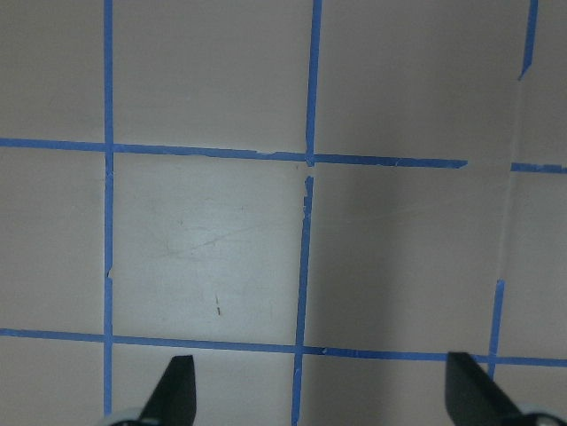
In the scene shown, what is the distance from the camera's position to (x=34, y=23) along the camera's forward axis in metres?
0.466

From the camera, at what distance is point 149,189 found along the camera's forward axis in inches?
19.23

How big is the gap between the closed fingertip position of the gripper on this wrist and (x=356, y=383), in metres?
0.395

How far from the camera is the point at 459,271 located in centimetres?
49.6

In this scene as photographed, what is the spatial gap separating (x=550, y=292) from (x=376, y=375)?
0.771ft

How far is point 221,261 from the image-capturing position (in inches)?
19.61

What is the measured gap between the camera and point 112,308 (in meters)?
0.507

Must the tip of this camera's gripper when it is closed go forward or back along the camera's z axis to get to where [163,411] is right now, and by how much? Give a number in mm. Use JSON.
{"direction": "back", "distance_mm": 49}

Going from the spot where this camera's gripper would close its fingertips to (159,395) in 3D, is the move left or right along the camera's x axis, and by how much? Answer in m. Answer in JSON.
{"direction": "left", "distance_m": 0.049}

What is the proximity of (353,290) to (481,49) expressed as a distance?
315mm

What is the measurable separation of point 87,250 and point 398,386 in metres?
0.421

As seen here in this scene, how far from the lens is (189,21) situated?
18.25 inches

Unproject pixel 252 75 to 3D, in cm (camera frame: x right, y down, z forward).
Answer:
(-4.1, -15.6, 47.0)

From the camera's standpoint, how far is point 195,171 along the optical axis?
1.592 feet

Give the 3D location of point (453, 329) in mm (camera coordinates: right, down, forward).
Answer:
(204, 145, 505)

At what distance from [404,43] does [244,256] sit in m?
0.308

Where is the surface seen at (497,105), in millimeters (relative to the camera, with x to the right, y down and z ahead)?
(241, -123, 470)

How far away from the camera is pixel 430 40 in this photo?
46.2 centimetres

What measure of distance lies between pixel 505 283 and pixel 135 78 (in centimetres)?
50.3

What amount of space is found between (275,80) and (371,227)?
20.5cm

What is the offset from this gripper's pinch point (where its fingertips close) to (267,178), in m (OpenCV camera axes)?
(-0.035, -0.098, 0.324)

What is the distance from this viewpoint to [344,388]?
51.6cm
